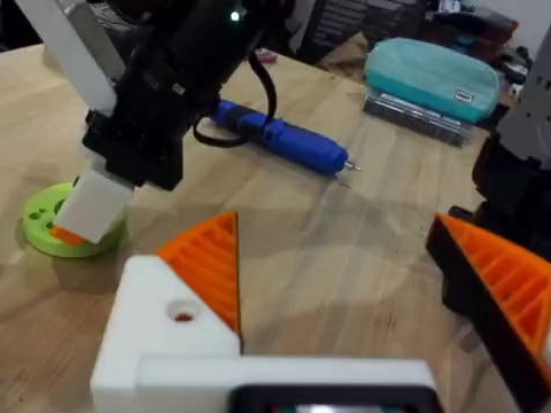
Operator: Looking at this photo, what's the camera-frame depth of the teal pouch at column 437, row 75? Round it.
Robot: approx. 0.77 metres
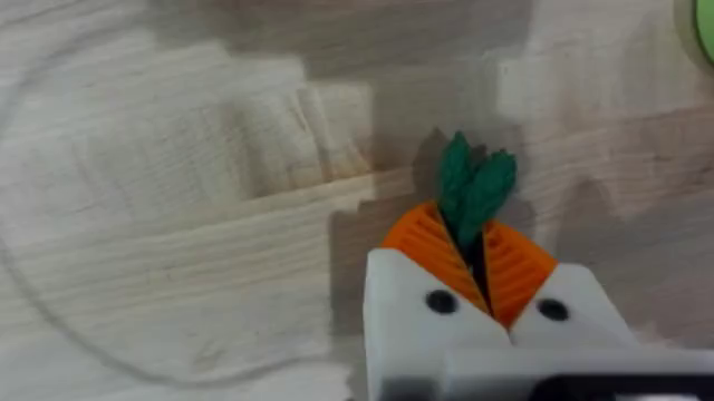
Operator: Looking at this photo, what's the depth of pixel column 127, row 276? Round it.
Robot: approx. 0.20 metres
